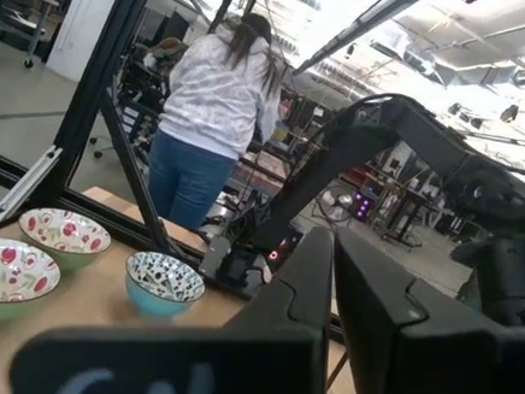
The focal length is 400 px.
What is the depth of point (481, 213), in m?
0.361
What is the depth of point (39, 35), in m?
3.839
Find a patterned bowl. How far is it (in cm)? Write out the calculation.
Position in the image: (164, 284)
Opposite edges: (125, 284), (204, 284)
Apparent size = 204 - 125 = 79 px
True size ≈ 12.3 cm
Distance from the camera = focal length * true size / apparent size = 400 * 12.3 / 79 = 62.3 cm
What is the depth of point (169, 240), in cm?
74.6
